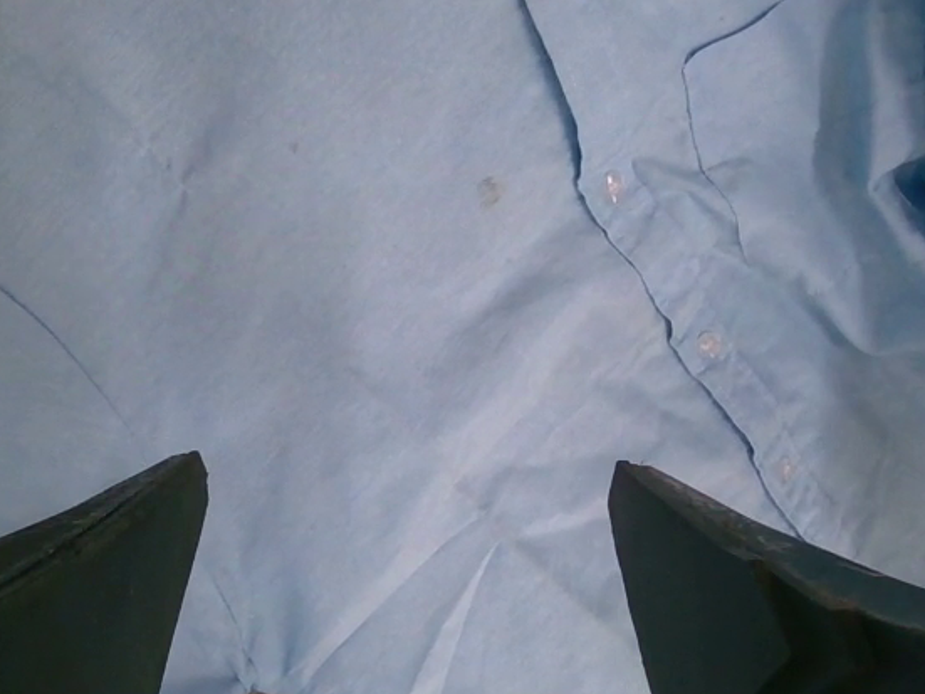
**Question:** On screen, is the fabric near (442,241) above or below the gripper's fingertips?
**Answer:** The fabric near (442,241) appears above the gripper's fingertips in the photo.

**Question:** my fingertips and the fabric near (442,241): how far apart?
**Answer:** About 14.0 centimeters from the fabric near (442,241).

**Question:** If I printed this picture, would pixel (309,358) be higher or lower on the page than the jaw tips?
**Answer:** In the picture, pixel (309,358) appears higher than the jaw tips.

